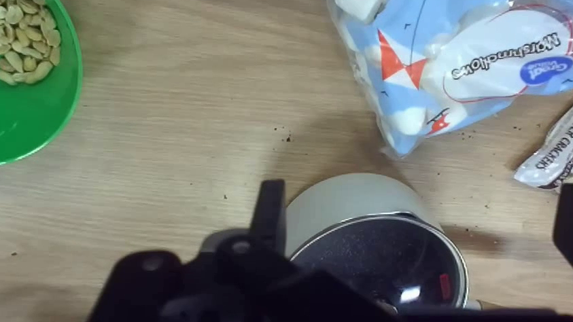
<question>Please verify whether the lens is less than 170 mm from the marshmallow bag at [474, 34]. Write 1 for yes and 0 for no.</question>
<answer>0</answer>
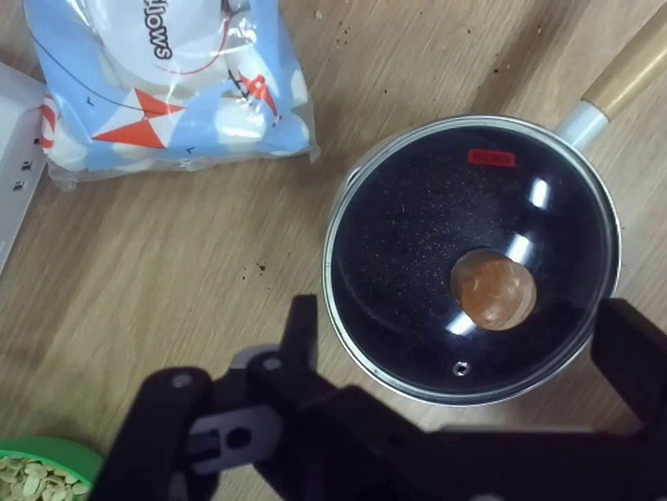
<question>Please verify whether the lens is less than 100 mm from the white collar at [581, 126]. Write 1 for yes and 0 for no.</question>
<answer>0</answer>
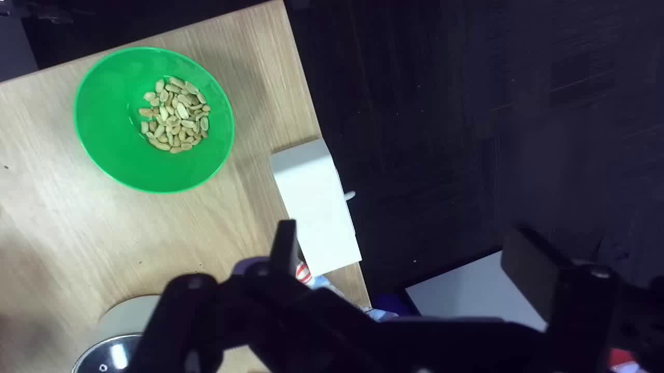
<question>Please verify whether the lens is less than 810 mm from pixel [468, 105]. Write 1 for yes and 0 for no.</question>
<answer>0</answer>
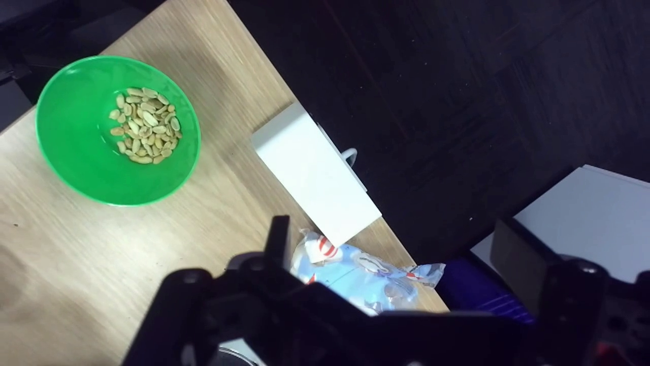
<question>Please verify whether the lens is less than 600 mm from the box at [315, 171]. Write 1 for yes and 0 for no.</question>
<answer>1</answer>
